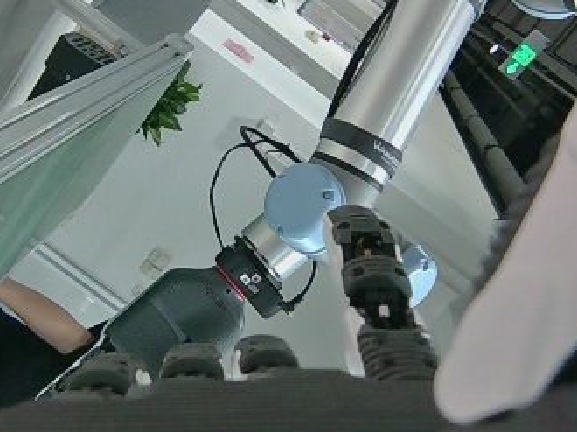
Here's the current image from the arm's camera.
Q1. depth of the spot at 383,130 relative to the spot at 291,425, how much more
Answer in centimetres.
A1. 63.9 cm.

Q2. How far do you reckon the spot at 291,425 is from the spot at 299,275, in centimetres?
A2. 78.4 cm.

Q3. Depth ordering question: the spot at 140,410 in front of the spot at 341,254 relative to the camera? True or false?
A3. True.

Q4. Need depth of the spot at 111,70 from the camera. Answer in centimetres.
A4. 84.3 cm.

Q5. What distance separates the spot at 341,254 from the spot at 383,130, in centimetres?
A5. 53.2 cm.

